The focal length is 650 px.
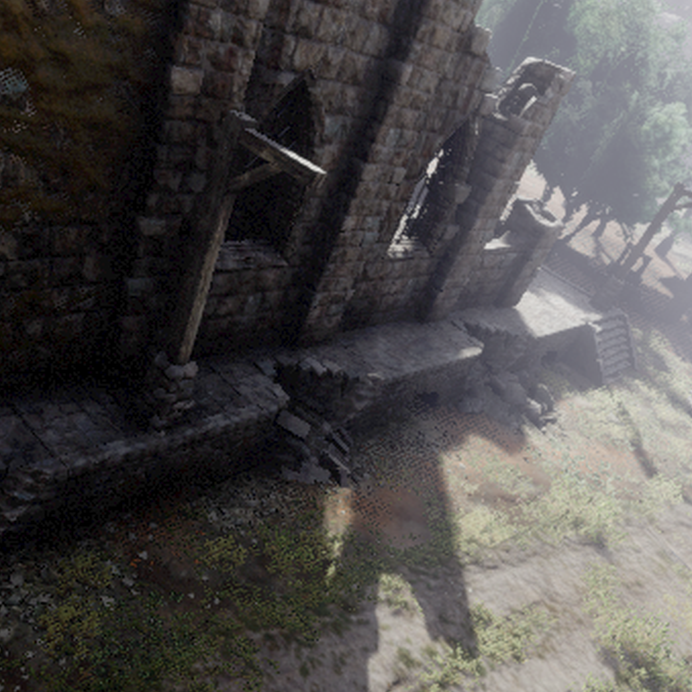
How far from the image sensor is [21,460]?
8554mm

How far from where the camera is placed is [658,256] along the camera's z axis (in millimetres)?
49026

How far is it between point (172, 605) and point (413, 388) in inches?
345

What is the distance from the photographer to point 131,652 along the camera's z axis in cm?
794

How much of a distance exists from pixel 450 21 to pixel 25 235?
8.04 metres

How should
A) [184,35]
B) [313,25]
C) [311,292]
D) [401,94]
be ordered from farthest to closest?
[311,292] > [401,94] > [313,25] > [184,35]

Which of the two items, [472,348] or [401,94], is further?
[472,348]

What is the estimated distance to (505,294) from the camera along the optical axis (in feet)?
73.0

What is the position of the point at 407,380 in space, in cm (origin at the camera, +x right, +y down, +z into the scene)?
(137, 90, 1560)

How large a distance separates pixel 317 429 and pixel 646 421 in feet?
45.3

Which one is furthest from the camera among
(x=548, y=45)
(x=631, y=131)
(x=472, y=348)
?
(x=548, y=45)

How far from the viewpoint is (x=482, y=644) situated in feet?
35.6

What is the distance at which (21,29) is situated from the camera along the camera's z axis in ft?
24.3

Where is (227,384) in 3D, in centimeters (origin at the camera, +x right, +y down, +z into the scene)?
(-228, 78, 1227)

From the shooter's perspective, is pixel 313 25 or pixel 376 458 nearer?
pixel 313 25

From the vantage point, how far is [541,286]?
26.6 meters

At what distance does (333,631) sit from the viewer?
31.6 feet

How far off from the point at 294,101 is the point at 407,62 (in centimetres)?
207

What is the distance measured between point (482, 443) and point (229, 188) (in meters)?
11.1

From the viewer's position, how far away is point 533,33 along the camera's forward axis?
38.2 meters

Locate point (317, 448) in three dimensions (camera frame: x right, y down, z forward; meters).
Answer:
(-0.63, 2.20, 13.61)

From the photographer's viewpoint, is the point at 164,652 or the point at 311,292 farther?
the point at 311,292

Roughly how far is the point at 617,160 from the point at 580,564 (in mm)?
24608
